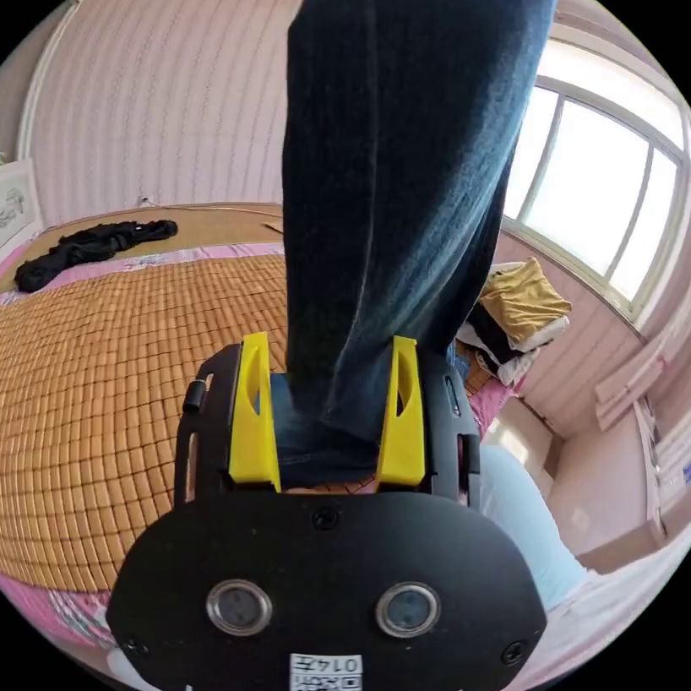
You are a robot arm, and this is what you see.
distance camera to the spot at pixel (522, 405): 66.0 inches.
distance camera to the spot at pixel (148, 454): 12.2 inches.
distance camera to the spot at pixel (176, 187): 51.9 inches.
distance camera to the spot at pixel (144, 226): 34.4 inches.
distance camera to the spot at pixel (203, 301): 26.0 inches.
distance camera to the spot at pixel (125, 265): 26.8 inches.
